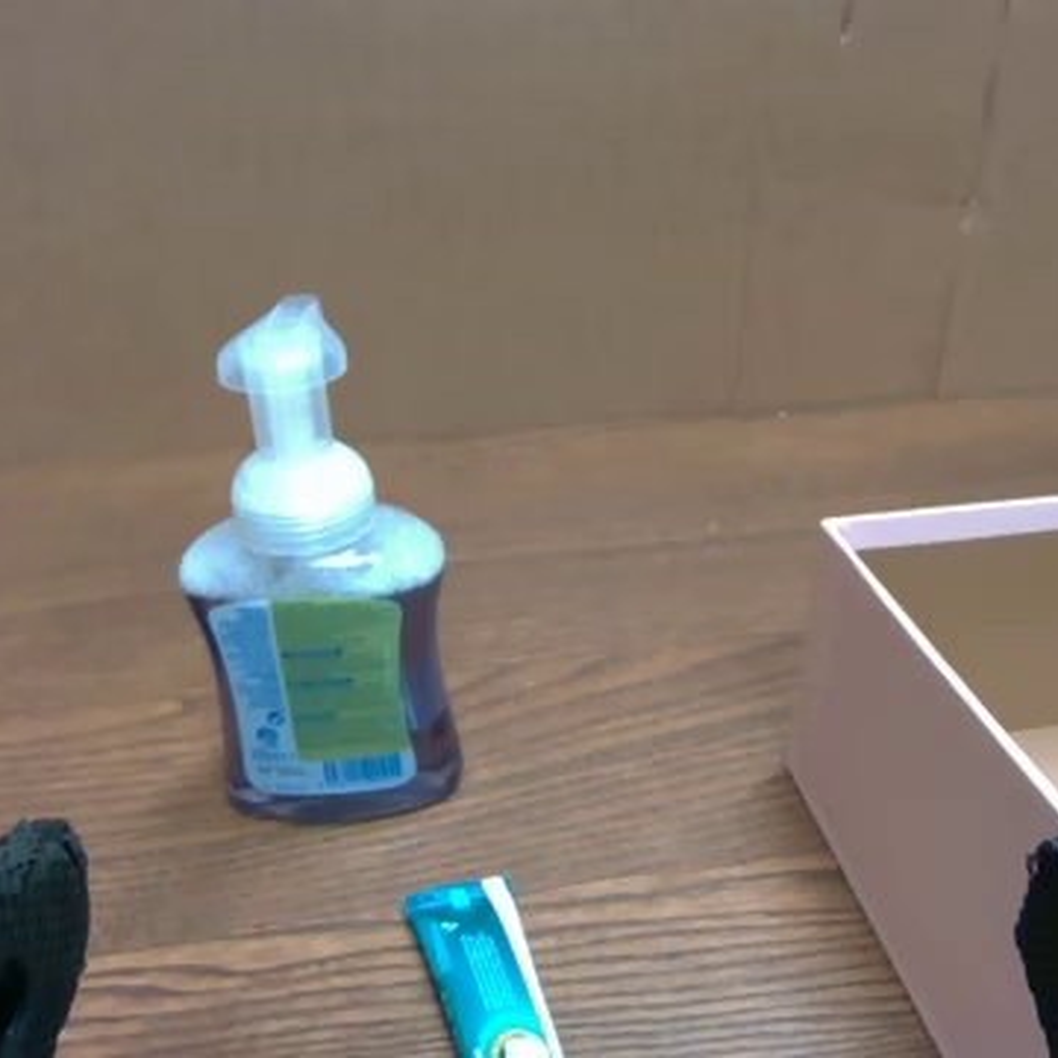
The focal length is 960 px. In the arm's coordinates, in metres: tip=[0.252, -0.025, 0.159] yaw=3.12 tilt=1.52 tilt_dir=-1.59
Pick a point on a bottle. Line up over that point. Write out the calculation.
Bottle: pixel (312, 571)
Spot straight below the gripper: below the image
Error right in the image ≈ -0.073 m
Error up in the image ≈ 0.171 m
Image right, in the arm's axes = (cos(yaw), sin(yaw)) = (cos(3.12), sin(3.12)) = (-1.000, 0.022)
Image up, in the arm's axes = (-sin(yaw), cos(yaw)) = (-0.022, -1.000)
Move = error right × image right + error up × image up = -0.073 × (-1.000, 0.022) + 0.171 × (-0.022, -1.000) = (0.069, -0.173) m
Goal = tip + move = (0.252, -0.025) + (0.069, -0.173) = (0.321, -0.198) m
Length of the move = √(0.069² + (-0.173)²) = 0.186 m
Lined up before the move (within 0.02 m)? 0.186 ≥ 0.02, so no
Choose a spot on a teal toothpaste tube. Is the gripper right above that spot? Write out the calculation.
Teal toothpaste tube: pixel (462, 915)
Spot straight below the gripper: below the image
Error right in the image ≈ -0.030 m
Error up in the image ≈ 0.128 m
Image right, in the arm's axes = (cos(yaw), sin(yaw)) = (cos(3.12), sin(3.12)) = (-1.000, 0.022)
Image up, in the arm's axes = (-sin(yaw), cos(yaw)) = (-0.022, -1.000)
Move = error right × image right + error up × image up = -0.030 × (-1.000, 0.022) + 0.128 × (-0.022, -1.000) = (0.027, -0.129) m
Goal = tip + move = (0.252, -0.025) + (0.027, -0.129) = (0.279, -0.154) m
Length of the move = √(0.027² + (-0.129)²) = 0.132 m
Lined up (within 0.02 m)? 0.132 ≥ 0.02, so no
